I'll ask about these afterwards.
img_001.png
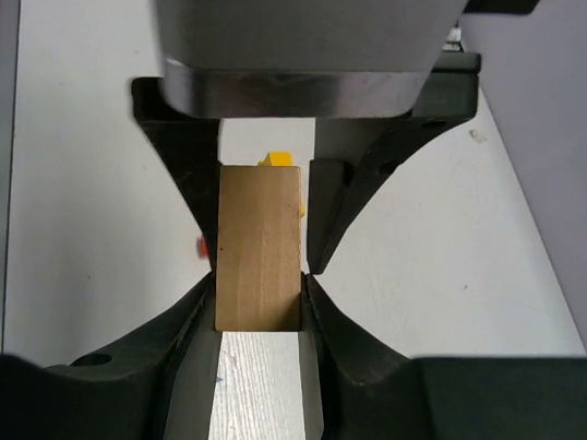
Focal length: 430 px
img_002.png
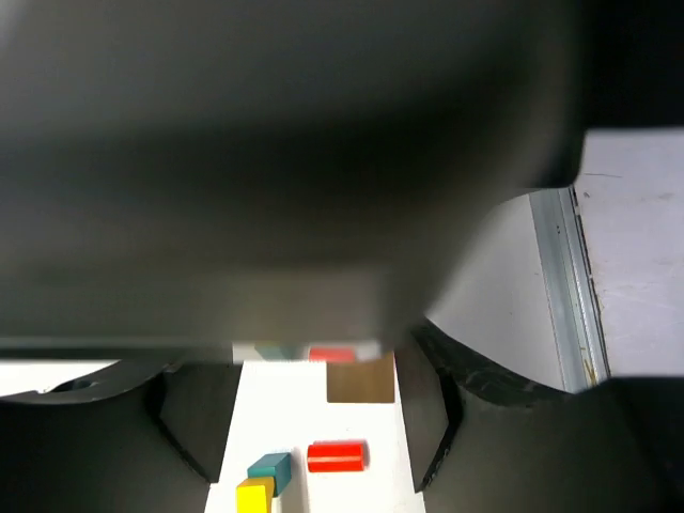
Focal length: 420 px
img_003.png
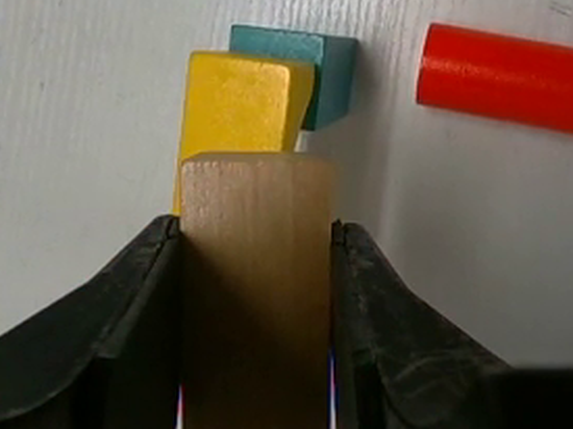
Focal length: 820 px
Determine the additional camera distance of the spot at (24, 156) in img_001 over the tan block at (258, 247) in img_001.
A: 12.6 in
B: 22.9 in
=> A
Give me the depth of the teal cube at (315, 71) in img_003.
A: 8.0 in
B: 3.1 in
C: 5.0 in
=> A
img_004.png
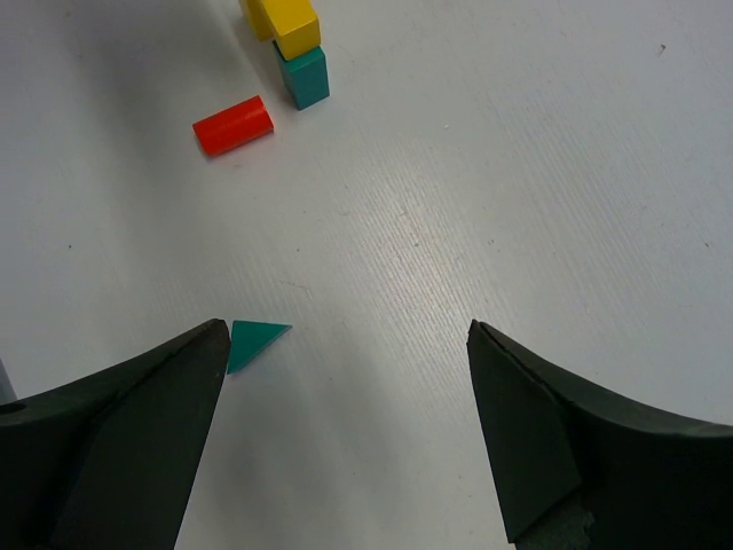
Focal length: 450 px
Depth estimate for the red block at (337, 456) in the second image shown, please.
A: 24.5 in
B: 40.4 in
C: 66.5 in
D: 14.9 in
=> D
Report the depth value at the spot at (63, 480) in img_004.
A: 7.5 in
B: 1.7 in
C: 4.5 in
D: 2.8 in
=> D
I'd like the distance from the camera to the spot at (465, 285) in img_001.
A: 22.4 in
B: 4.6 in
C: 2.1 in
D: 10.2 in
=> A
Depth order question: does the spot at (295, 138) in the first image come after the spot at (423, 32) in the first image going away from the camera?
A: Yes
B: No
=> A
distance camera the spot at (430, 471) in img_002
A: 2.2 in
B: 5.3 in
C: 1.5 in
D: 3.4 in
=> D
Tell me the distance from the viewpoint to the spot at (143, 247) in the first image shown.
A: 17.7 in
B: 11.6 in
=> A
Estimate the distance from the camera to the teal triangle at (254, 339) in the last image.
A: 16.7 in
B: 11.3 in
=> B
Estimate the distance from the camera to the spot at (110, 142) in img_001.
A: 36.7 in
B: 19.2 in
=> B
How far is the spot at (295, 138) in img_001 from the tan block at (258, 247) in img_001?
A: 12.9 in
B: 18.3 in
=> B
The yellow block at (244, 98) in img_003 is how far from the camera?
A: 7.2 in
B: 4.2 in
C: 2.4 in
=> A
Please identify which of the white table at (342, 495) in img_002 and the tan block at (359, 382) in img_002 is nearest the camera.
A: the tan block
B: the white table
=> A
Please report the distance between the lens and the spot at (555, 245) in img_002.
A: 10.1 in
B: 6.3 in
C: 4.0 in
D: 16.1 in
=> D
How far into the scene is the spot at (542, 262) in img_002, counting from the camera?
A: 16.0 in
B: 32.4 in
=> A
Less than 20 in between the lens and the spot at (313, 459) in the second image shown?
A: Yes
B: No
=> A
